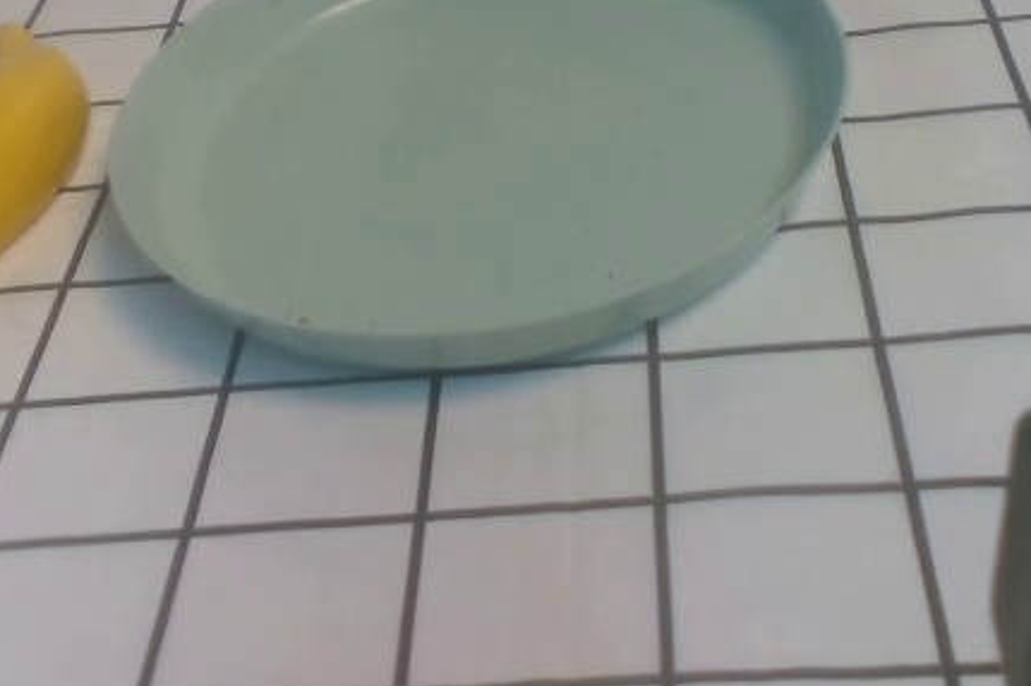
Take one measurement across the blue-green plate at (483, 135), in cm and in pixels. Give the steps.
Real span ≈ 18.6 cm
Edges: (112, 188), (846, 83)
Span in pixels = √((846 - 112)² + (188 - 83)²) = 741 px
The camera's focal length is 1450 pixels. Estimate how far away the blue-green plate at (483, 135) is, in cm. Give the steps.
Depth = focal length · real span / span in pixels = 1450 · 18.6 / 741 = 36.4 cm
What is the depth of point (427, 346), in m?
0.312
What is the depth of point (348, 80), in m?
0.416
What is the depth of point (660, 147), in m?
0.372
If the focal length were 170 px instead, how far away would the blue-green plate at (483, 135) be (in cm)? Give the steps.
Depth = focal length · real span / span in pixels = 170 · 18.6 / 741 = 4.3 cm
